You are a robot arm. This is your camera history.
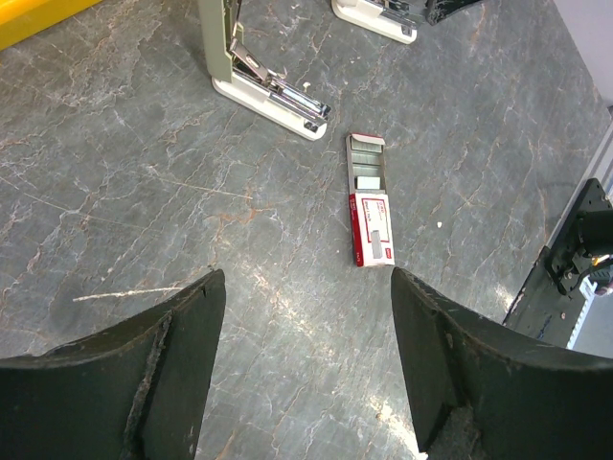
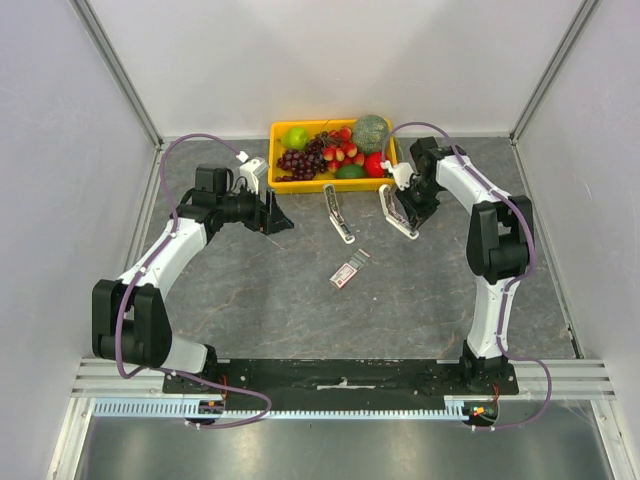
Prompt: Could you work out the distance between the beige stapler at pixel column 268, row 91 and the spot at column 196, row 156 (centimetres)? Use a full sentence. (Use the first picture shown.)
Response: From the beige stapler at pixel column 268, row 91 to the spot at column 196, row 156 it is 7.6 centimetres.

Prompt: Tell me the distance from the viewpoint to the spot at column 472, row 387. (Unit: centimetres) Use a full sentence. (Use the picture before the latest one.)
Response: The spot at column 472, row 387 sits 7.3 centimetres from the camera.

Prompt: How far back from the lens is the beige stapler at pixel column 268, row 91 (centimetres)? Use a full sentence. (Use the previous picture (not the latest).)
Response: The photo places the beige stapler at pixel column 268, row 91 at a depth of 29.7 centimetres.

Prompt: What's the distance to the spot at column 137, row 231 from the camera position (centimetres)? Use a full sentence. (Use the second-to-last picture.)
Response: The camera is separated from the spot at column 137, row 231 by 26.5 centimetres.

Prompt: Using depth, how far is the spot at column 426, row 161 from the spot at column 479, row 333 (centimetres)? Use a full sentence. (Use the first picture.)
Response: A string stretched from the spot at column 426, row 161 to the spot at column 479, row 333 would measure 35.7 centimetres.

